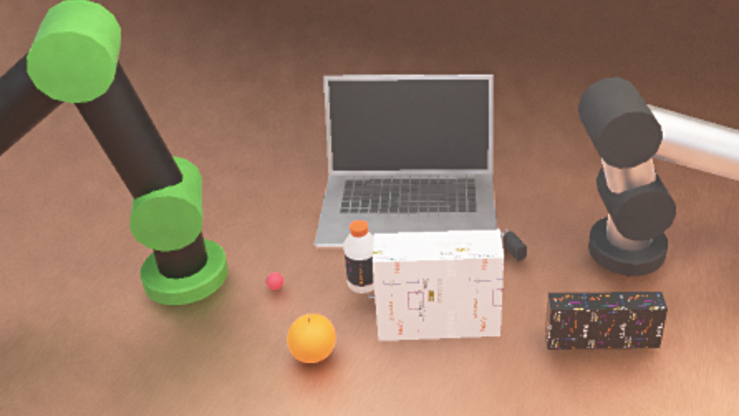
Does point [313, 332] fall at a range of less than 0.5 m from the camera?
A: Yes
B: No
B: No
What's the distance to the bottle @ [360, 257] from the camera position?
A: 1.29 m
B: 0.69 m
C: 0.37 m
D: 2.42 m
A: 1.29 m
Any idea how far the box @ [438, 284] is from the laptop @ [408, 154]?
A: 0.25 m
B: 0.46 m
B: 0.46 m
What's the z-distance of the laptop @ [408, 154] from the camera?
A: 3.21 m
B: 0.77 m
C: 1.58 m
C: 1.58 m
Seen from the camera, which is farther off, point [37, 43] or point [398, 62]?
A: point [398, 62]
B: point [37, 43]
A: point [398, 62]
I need to know if the box @ [438, 284] is closer than 0.57 m to the camera.
A: Yes
B: No
B: No
Depth to point [310, 405], please.
A: 0.35 m
B: 0.64 m
C: 1.16 m
D: 2.10 m
C: 1.16 m
point [549, 50] further than 3 m from cam
A: No
B: Yes
A: No
